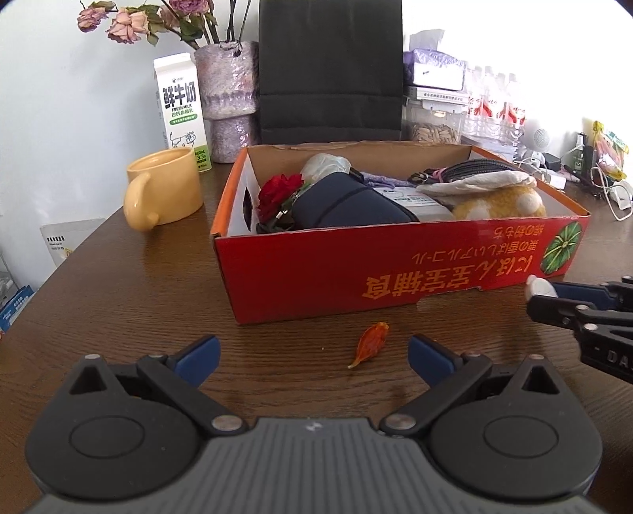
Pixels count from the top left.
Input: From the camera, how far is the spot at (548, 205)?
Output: ~240mm.
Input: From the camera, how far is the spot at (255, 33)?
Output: ~458mm.
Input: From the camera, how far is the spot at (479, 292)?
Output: ~214mm.
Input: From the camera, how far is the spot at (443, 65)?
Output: ~382mm.
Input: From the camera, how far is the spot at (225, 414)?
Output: ~61mm.
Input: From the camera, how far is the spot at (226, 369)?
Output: ~167mm.
